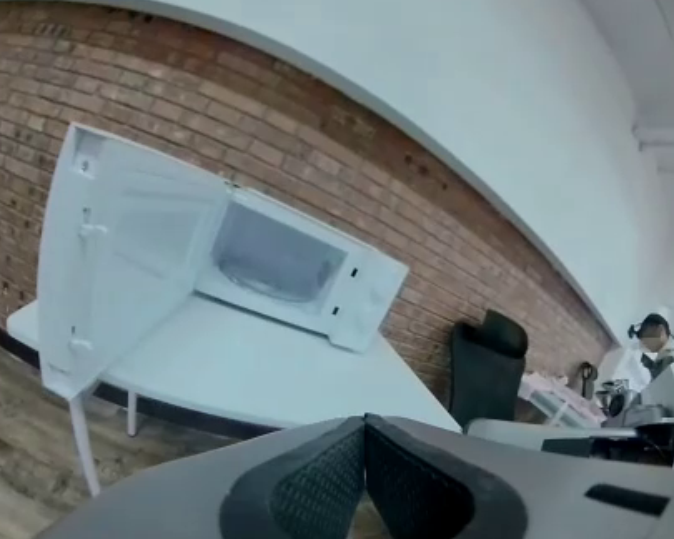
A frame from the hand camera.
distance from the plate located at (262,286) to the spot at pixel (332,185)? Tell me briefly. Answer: ~443 mm
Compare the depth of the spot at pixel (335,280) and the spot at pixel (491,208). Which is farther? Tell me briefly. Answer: The spot at pixel (491,208) is the more distant one.
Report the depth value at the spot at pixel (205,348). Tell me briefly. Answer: The camera is 379 mm from the spot at pixel (205,348).
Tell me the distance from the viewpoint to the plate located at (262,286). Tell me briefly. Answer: Roughly 656 mm.
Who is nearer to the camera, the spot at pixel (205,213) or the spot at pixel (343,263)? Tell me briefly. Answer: The spot at pixel (205,213), it seems.
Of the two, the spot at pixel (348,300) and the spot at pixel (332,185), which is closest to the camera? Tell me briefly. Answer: That would be the spot at pixel (348,300).
